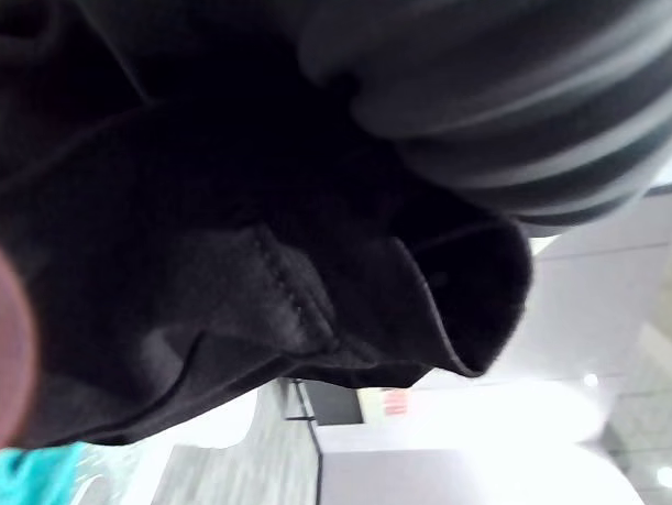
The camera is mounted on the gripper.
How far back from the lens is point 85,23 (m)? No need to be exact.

Maybe 0.08 meters.

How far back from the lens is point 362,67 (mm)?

It's about 57 millimeters away.

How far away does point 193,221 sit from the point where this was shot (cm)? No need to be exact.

It's about 7 centimeters away.

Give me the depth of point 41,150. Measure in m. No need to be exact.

It's 0.08 meters away.

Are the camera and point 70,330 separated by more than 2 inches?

yes

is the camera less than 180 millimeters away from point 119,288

yes

